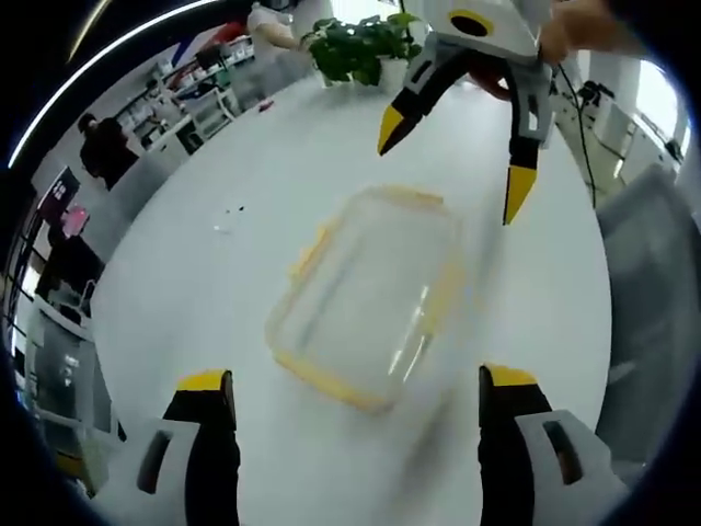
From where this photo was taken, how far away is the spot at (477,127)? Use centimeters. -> 39.1 cm
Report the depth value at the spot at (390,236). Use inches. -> 11.0 in
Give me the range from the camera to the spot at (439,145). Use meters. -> 0.369 m
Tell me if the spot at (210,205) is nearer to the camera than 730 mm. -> Yes
